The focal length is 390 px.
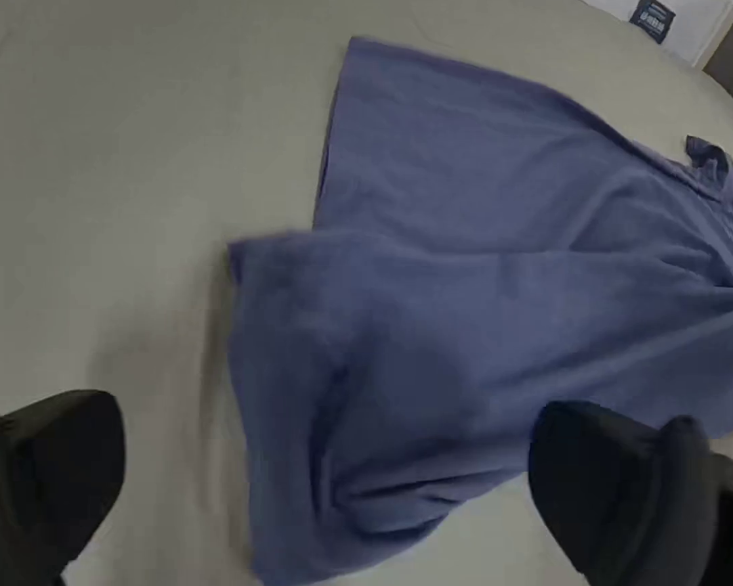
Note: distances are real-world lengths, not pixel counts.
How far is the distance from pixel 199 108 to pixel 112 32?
0.533 feet

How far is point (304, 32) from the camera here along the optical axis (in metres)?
0.287

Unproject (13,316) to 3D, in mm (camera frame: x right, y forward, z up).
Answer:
(-177, 140, -21)

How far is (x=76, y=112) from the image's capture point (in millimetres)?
196

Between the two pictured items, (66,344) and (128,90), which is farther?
(128,90)

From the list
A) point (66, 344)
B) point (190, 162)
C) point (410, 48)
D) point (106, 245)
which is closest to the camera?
point (66, 344)

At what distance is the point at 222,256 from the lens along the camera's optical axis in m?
0.186

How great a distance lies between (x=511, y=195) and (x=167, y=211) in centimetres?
21.5

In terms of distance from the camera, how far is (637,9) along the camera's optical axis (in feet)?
2.531

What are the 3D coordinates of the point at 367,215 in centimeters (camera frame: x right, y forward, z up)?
(0.1, 21.3, 4.3)

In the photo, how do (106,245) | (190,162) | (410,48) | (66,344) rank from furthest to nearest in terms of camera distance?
(410,48) → (190,162) → (106,245) → (66,344)

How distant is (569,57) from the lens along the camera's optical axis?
421 millimetres

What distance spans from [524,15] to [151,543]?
732 millimetres

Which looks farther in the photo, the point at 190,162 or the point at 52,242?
the point at 190,162

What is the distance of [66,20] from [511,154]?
17.58 inches

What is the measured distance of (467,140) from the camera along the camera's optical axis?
10.23 inches

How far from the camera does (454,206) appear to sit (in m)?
0.230

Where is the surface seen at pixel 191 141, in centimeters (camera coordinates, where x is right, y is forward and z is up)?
(-10.9, 20.8, 9.2)

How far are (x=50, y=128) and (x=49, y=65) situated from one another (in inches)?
3.75

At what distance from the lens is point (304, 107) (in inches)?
9.50

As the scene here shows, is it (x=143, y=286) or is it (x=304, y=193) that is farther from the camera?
(x=304, y=193)

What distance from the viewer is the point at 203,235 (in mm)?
186

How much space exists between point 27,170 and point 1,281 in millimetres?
80
